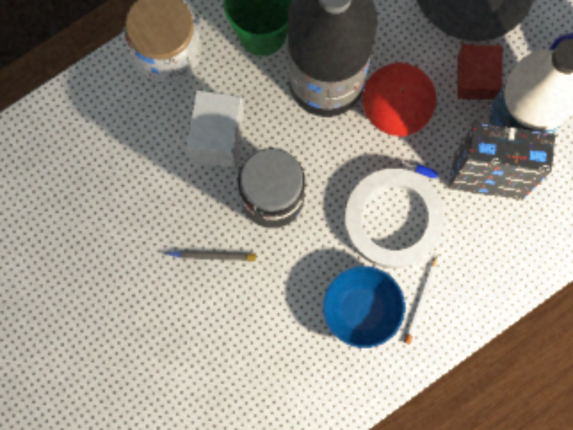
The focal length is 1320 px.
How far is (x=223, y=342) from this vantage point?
146.9cm

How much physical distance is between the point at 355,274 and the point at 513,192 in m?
0.199

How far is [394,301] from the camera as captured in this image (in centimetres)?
146.0

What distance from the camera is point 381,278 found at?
1.457 meters

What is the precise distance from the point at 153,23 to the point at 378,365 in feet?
1.467

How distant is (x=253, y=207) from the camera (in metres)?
1.387

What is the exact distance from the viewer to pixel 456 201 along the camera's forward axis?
149.3 centimetres

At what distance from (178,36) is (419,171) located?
0.310 meters

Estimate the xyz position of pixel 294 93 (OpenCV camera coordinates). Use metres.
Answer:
(0.009, -0.137, 1.481)

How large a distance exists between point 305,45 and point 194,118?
7.88 inches

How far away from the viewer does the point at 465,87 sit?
1.469 m

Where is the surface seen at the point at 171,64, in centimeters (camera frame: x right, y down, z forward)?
(-12.5, -16.4, 144.4)

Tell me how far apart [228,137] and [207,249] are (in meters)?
0.140

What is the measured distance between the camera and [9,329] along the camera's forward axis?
1.471 meters

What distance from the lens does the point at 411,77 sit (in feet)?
4.729

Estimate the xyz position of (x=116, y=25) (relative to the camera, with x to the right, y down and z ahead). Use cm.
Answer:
(-28.9, -32.3, 225.6)

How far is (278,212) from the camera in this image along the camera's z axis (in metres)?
1.387
